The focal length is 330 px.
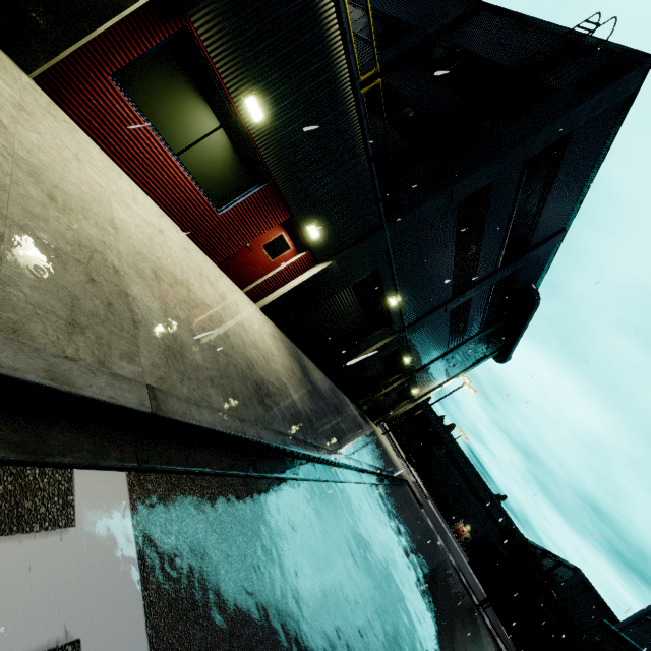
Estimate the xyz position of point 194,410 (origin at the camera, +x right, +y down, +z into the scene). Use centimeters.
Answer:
(-145, 94, 361)

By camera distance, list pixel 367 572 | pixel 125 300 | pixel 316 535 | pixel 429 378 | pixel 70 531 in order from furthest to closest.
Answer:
pixel 429 378, pixel 367 572, pixel 316 535, pixel 125 300, pixel 70 531

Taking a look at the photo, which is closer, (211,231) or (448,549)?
(211,231)

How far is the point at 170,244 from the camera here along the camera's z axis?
621 cm

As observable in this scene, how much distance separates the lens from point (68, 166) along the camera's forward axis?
167 inches

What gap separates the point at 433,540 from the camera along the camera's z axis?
874 inches

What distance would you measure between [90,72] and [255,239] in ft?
15.0

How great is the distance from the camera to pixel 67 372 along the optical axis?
235 centimetres

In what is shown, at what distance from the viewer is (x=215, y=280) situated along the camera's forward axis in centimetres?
772

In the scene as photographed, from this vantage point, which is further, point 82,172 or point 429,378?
point 429,378

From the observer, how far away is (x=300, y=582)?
163 inches

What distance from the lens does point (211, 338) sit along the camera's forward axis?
536 cm

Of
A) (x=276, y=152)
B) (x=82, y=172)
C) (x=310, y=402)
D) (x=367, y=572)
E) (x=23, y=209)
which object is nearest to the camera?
(x=23, y=209)

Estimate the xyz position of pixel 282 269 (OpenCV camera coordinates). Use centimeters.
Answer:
(-135, -176, 1017)

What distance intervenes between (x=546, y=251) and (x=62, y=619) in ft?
74.9

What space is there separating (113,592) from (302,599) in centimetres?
271

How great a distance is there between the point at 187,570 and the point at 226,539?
674 millimetres

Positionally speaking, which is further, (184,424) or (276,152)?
(276,152)

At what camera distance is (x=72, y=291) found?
2.94 metres

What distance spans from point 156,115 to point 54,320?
5.21 metres

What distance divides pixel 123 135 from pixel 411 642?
11.3 m

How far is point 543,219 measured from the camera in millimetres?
15578

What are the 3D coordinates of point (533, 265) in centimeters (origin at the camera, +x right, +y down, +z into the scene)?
(1242, -355, 1944)
